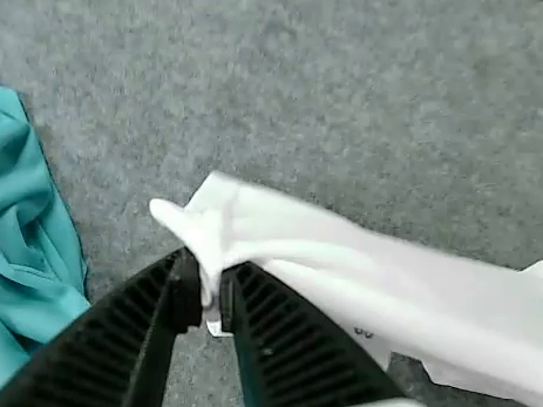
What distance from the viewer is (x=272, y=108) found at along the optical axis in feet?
1.17

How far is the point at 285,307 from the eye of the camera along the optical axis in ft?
0.35

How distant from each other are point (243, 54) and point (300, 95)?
0.159ft

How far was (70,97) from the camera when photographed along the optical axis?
0.34 meters

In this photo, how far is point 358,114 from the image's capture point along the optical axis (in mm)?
361

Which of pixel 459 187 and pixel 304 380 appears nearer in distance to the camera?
pixel 304 380

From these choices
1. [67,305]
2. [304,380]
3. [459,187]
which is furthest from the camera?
[459,187]

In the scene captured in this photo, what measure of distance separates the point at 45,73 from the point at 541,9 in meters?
0.35

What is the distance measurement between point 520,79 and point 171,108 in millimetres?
238

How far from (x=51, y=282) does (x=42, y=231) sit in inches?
1.44

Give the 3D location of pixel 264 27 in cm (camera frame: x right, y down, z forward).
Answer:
(-0.5, -12.2, 36.5)

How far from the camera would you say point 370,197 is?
351 millimetres

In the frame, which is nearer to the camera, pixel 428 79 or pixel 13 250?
pixel 13 250

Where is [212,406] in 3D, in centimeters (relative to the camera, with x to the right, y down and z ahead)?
(-3.5, 11.8, 31.8)

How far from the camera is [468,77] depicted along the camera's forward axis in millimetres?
374

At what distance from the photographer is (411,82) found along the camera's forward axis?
36.9cm

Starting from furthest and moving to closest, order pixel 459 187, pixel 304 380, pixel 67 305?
1. pixel 459 187
2. pixel 67 305
3. pixel 304 380

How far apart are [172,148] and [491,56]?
22.8 cm

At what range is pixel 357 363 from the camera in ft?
0.31

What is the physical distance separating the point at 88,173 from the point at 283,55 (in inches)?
6.00

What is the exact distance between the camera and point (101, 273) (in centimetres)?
32.4

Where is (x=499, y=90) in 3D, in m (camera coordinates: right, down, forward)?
(0.154, -0.077, 0.375)

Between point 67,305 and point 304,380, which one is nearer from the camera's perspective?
point 304,380
